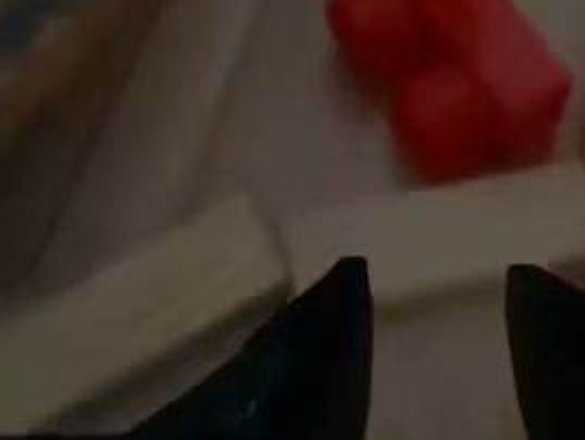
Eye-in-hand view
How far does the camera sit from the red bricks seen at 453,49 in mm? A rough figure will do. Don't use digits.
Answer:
One hundred sixty-eight millimetres
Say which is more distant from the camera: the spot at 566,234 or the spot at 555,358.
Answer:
The spot at 566,234
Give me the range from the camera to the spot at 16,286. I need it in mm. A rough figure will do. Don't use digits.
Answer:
One hundred eighty-seven millimetres
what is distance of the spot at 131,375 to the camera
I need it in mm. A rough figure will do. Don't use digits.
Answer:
One hundred seventy-one millimetres
